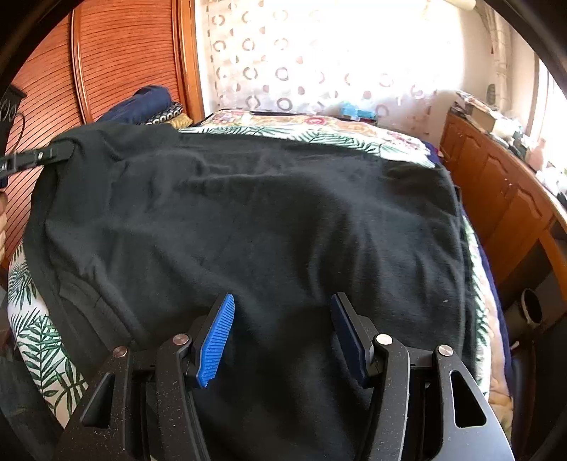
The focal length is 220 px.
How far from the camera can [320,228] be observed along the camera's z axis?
0.161 meters

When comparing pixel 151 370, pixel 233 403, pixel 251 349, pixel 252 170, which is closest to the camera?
pixel 151 370

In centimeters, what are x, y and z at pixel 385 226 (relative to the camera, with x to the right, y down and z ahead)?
(8.1, -1.3, 16.4)

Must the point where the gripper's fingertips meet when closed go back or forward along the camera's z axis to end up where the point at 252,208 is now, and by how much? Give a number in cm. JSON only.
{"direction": "forward", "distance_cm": 5.5}

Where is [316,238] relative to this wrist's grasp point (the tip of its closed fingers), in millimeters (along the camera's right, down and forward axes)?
(22, -40, 28)

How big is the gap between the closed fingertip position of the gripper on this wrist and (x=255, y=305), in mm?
18

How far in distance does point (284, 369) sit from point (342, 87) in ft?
6.933

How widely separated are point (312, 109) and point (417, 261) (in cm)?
207.9

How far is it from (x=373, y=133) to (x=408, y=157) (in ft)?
0.989

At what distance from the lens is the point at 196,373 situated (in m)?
0.061

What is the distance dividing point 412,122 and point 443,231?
2.054 meters

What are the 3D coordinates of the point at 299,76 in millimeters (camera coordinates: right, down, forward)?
(145, -1479, 1577)

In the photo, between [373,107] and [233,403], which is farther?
[373,107]

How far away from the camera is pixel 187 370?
0.205 ft

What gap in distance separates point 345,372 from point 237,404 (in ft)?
0.197

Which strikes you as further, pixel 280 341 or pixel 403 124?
pixel 403 124

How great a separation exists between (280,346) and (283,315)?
0.020 meters

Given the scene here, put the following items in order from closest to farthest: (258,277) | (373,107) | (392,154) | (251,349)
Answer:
(251,349) → (258,277) → (392,154) → (373,107)

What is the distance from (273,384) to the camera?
9.9cm

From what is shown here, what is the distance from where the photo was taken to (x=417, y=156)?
38.63 inches

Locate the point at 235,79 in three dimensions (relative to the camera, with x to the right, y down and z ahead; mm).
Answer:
(-474, -1603, 1718)

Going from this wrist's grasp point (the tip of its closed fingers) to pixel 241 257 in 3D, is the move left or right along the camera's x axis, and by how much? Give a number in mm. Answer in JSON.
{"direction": "left", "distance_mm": 31}

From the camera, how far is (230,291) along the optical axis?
13.6cm

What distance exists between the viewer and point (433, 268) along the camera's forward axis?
0.132 metres

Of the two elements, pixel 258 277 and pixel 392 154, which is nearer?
pixel 258 277

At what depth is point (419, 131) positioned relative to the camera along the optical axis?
1.587 m

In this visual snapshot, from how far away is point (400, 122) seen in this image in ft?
5.256
